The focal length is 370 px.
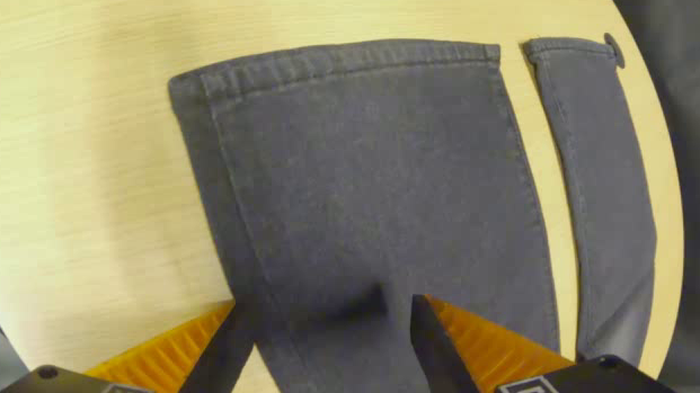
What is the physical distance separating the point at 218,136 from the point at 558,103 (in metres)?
0.280

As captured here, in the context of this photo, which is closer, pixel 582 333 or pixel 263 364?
pixel 263 364

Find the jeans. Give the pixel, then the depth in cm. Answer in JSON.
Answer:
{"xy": [382, 186], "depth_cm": 18.8}

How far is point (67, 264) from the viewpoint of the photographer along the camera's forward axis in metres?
0.126

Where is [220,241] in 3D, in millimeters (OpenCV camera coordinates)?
(-58, 25, 156)

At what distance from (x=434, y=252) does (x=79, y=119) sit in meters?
0.201

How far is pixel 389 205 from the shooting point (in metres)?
0.189

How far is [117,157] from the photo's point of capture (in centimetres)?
14.0

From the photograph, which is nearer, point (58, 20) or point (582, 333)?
point (58, 20)

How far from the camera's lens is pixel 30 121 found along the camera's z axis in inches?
4.73

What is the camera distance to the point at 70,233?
128 mm

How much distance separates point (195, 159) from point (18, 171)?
0.093 m

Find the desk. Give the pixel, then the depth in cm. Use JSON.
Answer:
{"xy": [78, 107], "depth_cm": 13.2}

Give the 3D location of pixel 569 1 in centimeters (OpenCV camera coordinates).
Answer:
(29.0, -26.4, 33.2)

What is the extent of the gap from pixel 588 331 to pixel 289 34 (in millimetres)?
382

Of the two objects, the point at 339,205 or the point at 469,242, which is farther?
the point at 469,242

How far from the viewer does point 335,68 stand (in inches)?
7.21

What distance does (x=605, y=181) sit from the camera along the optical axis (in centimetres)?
29.8

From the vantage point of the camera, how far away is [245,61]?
16.4cm
